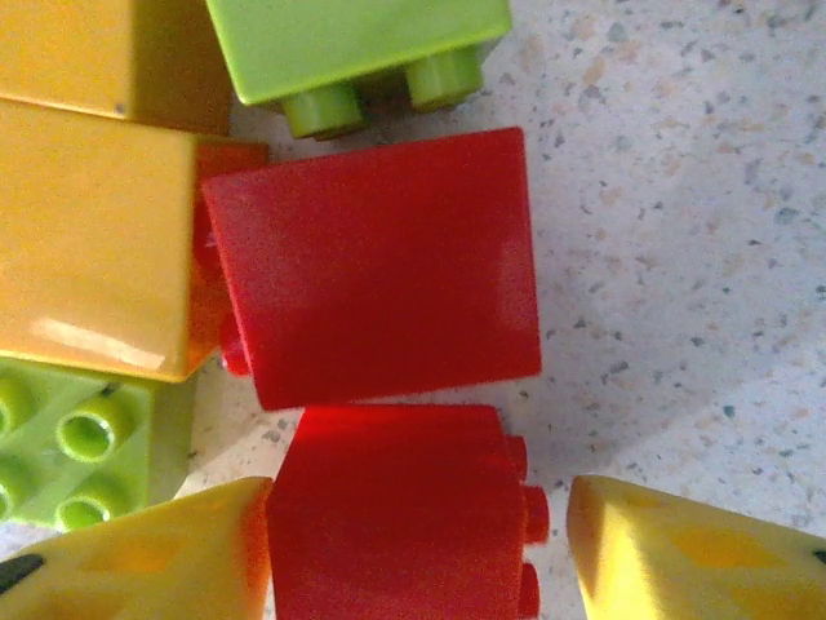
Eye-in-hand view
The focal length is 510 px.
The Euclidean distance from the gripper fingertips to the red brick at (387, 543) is 0.019 m.
